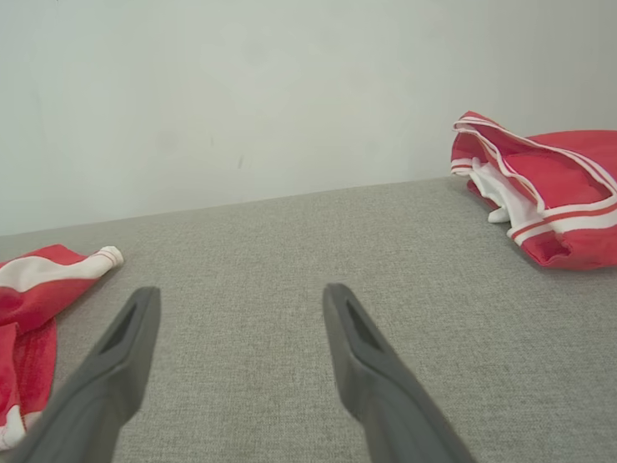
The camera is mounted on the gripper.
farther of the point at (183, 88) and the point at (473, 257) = point at (183, 88)
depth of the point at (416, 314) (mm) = 243
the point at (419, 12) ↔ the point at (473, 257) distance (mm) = 364
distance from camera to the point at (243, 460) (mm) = 168
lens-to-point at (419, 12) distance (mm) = 530
